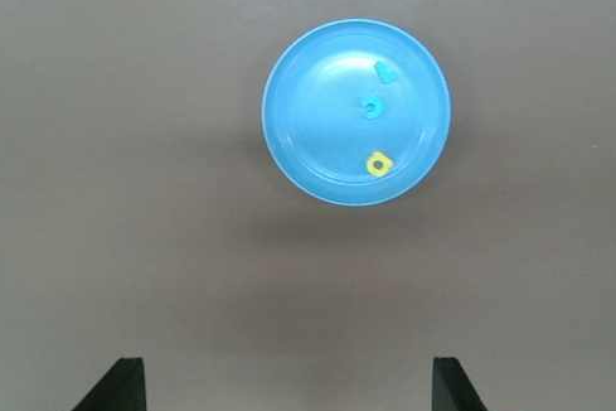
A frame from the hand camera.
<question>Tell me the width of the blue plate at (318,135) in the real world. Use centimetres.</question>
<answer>19.9</answer>
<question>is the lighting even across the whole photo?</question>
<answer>no, there are soft, darker shadows across the middle and lighter areas elsewhere.</answer>
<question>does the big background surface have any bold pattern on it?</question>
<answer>no, it looks plain and smooth with no bold pattern.</answer>
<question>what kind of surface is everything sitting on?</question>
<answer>a plain greyish-brown flat surface</answer>
